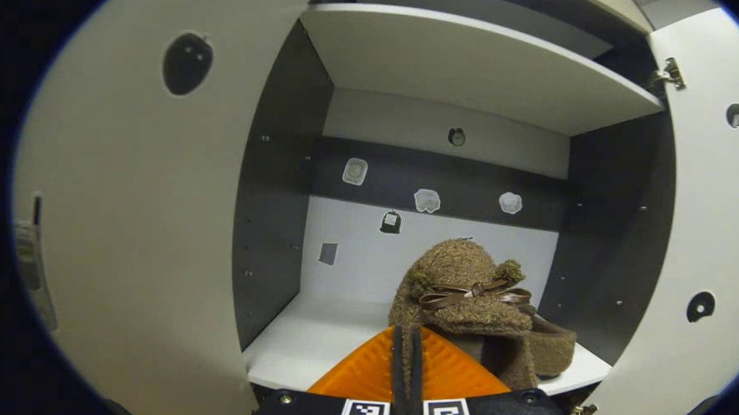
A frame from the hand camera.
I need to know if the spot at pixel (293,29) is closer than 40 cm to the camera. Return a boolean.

true

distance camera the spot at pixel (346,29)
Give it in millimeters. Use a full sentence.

From the lens, the spot at pixel (346,29) is about 255 mm away.

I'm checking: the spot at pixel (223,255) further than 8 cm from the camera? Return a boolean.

true

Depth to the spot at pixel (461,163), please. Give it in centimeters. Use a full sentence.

In camera coordinates, the spot at pixel (461,163) has a depth of 44.0 cm.

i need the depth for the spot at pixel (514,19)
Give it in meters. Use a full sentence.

In this image, the depth of the spot at pixel (514,19) is roughly 0.297 m.

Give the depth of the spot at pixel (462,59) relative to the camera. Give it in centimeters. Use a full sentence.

The z-distance from the camera to the spot at pixel (462,59) is 27.6 cm.

